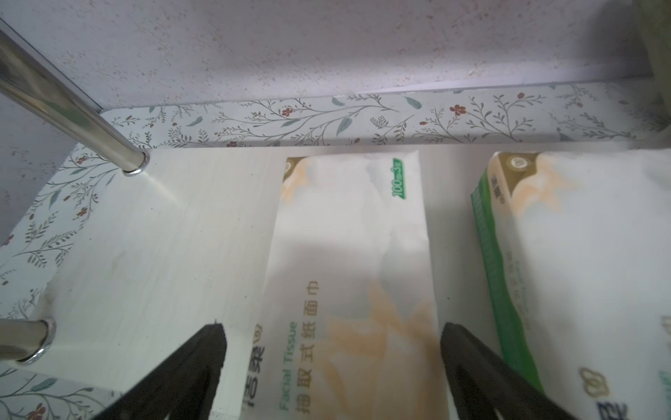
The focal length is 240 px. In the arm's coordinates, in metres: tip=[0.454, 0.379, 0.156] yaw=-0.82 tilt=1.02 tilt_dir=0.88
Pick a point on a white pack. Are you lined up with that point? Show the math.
White pack: at (348, 236)
Going straight down, the gripper lands at: (338, 342)
Gap right in the image ≈ 0.006 m
Gap up in the image ≈ 0.046 m
Image right, in the arm's axes = (cos(yaw), sin(yaw)) = (cos(-0.82), sin(-0.82)) = (0.682, -0.731)
Image up, in the arm's axes = (-sin(yaw), cos(yaw)) = (0.731, 0.682)
Move = gap right × image right + gap up × image up = 0.006 × (0.682, -0.731) + 0.046 × (0.731, 0.682) = (0.038, 0.027) m
Goal = tip + move = (0.454, 0.379) + (0.038, 0.027) = (0.492, 0.406) m
Distance to move = √(0.038² + 0.027²) = 0.047 m
Lined up (within 0.02 m)? 0.047 ≥ 0.02, so no
